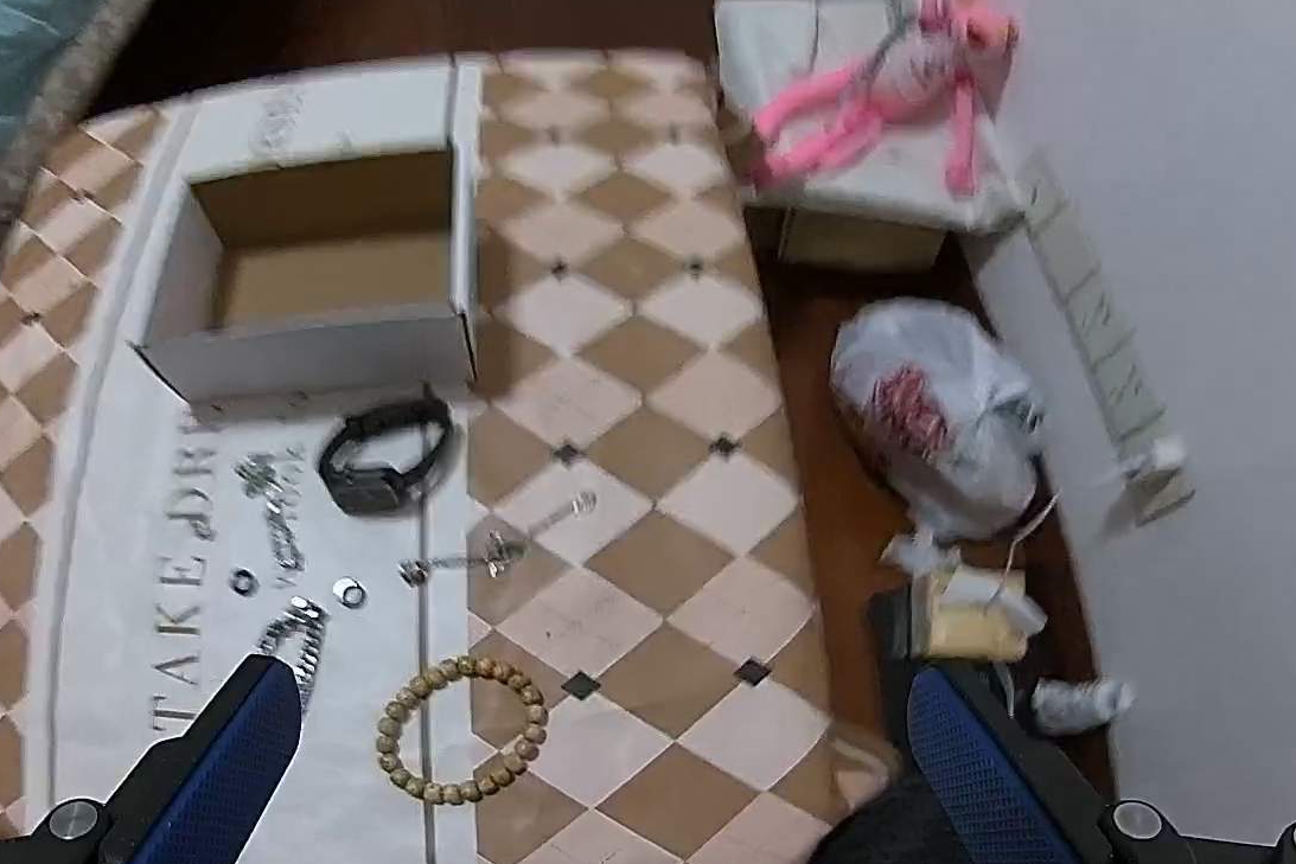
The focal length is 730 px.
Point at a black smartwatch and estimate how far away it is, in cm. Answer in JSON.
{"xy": [361, 490], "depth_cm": 34.3}
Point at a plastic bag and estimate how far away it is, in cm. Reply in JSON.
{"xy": [947, 415], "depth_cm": 69.7}
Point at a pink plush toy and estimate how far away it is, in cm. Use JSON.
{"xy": [934, 51], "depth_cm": 73.3}
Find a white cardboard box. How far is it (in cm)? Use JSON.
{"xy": [321, 212], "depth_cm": 40.8}
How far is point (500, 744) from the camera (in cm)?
32.4
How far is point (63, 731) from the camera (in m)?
0.301
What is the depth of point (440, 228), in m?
0.434
